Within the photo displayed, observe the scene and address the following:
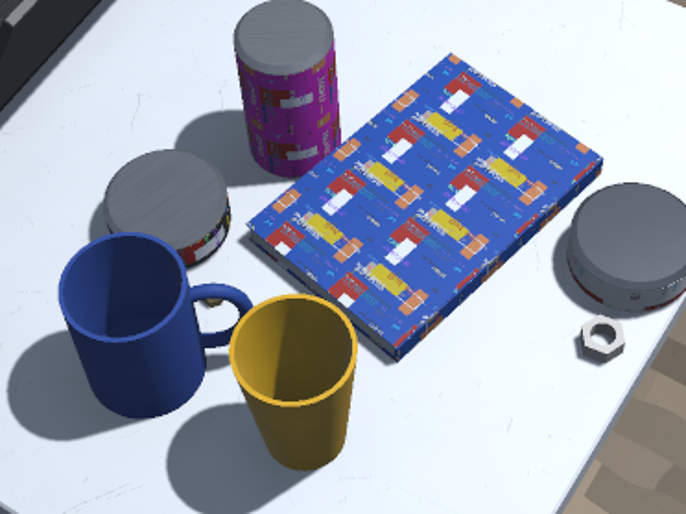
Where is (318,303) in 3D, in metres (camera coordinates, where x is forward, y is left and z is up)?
(0.892, 0.015, -0.027)

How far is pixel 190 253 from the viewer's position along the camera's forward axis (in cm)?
101.9

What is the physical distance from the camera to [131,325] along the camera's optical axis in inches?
39.77

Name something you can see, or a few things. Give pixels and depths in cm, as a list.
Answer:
- can (633,247): 99.0 cm
- mug (131,303): 99.9 cm
- cup (297,367): 94.8 cm
- nut (605,328): 99.0 cm

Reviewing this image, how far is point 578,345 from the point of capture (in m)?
0.992

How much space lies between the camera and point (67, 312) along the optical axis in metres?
0.906

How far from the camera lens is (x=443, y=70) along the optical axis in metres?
1.098

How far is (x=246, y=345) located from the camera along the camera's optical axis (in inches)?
35.35

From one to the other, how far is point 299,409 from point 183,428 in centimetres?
13.8

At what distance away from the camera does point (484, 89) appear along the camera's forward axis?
1087mm

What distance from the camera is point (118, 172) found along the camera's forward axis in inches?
41.02

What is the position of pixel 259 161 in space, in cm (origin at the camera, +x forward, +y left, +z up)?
(107.1, 5.9, 6.8)
